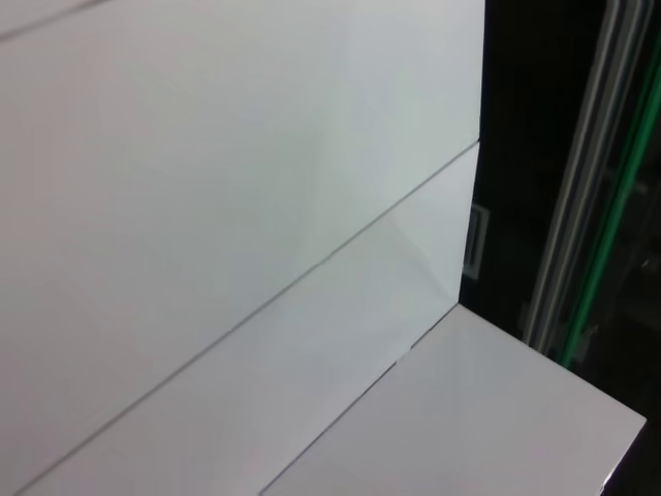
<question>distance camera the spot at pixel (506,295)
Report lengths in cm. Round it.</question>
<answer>The depth is 290 centimetres.</answer>
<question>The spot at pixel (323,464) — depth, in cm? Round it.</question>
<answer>About 99 centimetres.</answer>
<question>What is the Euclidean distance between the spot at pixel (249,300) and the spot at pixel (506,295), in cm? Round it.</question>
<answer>About 237 centimetres apart.</answer>
